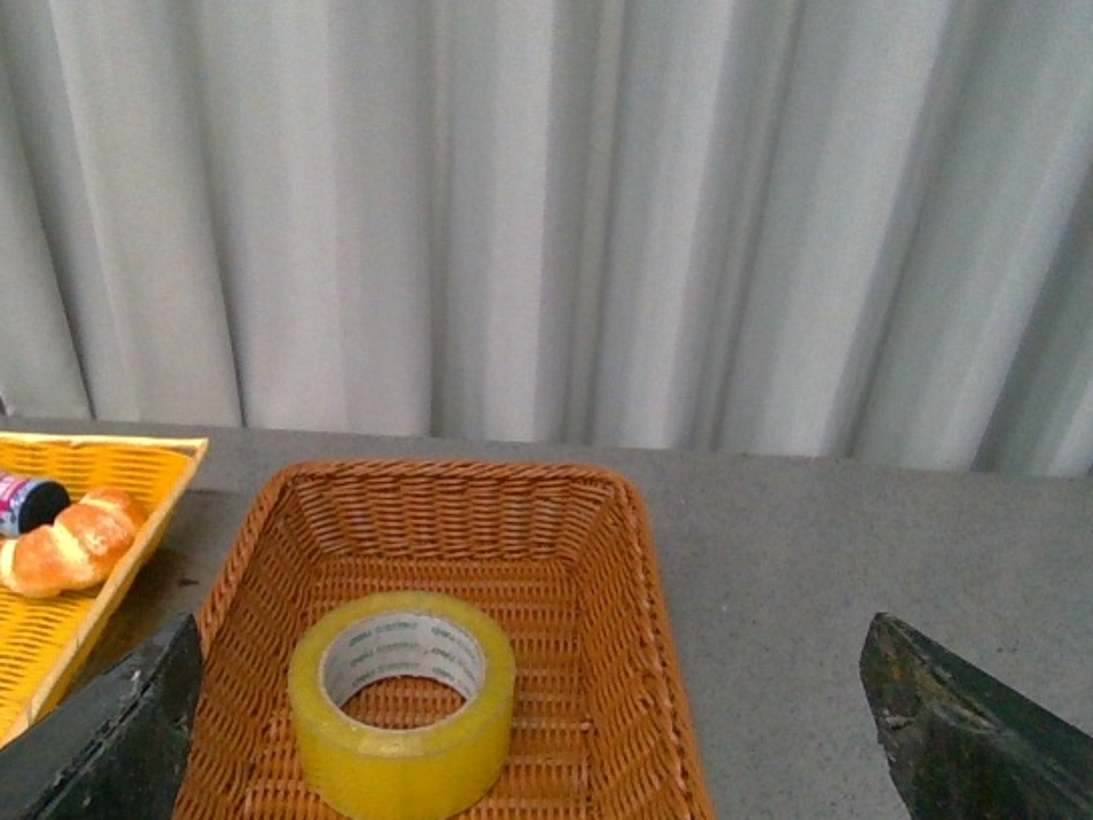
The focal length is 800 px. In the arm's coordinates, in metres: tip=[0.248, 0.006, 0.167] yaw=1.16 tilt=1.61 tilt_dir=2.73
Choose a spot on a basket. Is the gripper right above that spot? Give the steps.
Basket: pixel (618, 665)
Spot straight below the gripper: below the image
Offset right in the image ≈ 0.074 m
Offset up in the image ≈ 0.245 m
Image right, in the arm's axes = (cos(yaw), sin(yaw)) = (cos(1.16), sin(1.16)) = (0.399, 0.917)
Image up, in the arm's axes = (-sin(yaw), cos(yaw)) = (-0.917, 0.399)
Move = offset right × image right + offset up × image up = 0.074 × (0.399, 0.917) + 0.245 × (-0.917, 0.399) = (-0.195, 0.166) m
New position = tip + move = (0.248, 0.006) + (-0.195, 0.166) = (0.053, 0.172) m
Distance to move = √((-0.195)² + 0.166²) = 0.256 m
Lined up (within 0.02 m)? 0.256 ≥ 0.02, so no
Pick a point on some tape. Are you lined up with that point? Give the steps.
Tape: pixel (403, 708)
Spot straight below the gripper: below the image
Offset right in the image ≈ -0.041 m
Offset up in the image ≈ 0.244 m
Image right, in the arm's axes = (cos(yaw), sin(yaw)) = (cos(1.16), sin(1.16)) = (0.399, 0.917)
Image up, in the arm's axes = (-sin(yaw), cos(yaw)) = (-0.917, 0.399)
Move = offset right × image right + offset up × image up = -0.041 × (0.399, 0.917) + 0.244 × (-0.917, 0.399) = (-0.240, 0.060) m
New position = tip + move = (0.248, 0.006) + (-0.240, 0.060) = (0.008, 0.066) m
Distance to move = √((-0.240)² + 0.060²) = 0.247 m
Lined up (within 0.02 m)? 0.247 ≥ 0.02, so no
